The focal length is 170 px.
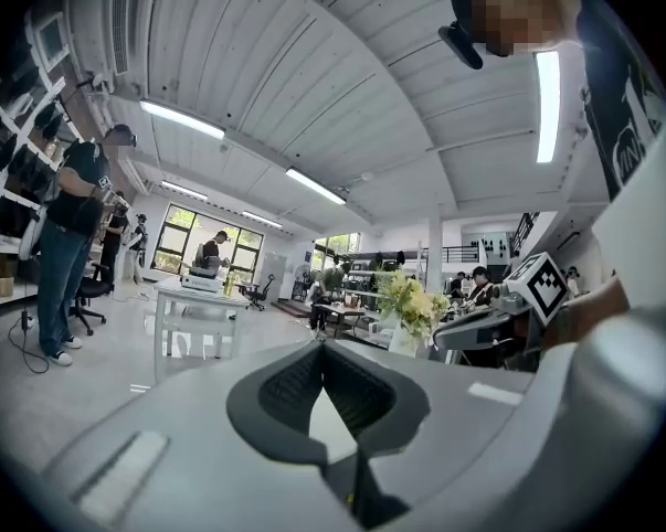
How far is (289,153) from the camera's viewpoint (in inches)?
92.20

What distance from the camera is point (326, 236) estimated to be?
5187 mm

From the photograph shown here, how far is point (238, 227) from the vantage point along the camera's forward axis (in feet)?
15.463

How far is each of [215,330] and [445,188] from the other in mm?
3369

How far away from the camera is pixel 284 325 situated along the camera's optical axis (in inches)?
144.08

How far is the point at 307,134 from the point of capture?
1922mm

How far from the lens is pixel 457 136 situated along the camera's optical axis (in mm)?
1470

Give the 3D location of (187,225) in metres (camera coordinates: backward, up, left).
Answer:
(-3.988, 1.216, 4.457)

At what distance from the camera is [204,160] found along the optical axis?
2.447 m

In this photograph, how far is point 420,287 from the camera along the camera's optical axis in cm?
41.0

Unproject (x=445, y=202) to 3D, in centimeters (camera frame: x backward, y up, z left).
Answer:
(-291.4, 126.1, -229.1)

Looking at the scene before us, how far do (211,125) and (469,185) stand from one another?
3.954m

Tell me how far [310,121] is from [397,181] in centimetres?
173.5

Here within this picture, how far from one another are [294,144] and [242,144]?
2.570 feet

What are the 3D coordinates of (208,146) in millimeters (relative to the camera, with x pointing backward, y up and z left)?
(-2070, 2105, 2167)

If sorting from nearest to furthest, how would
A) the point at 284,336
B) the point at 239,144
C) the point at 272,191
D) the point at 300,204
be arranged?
the point at 239,144, the point at 284,336, the point at 272,191, the point at 300,204

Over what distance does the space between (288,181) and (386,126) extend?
2.154 metres

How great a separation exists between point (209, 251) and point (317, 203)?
2634 millimetres

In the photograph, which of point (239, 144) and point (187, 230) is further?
point (187, 230)

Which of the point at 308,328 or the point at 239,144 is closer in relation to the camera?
the point at 239,144

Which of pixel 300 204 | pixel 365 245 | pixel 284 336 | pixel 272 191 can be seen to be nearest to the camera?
pixel 284 336

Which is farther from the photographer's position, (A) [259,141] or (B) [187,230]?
(B) [187,230]

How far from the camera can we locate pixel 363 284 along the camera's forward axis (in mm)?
3624
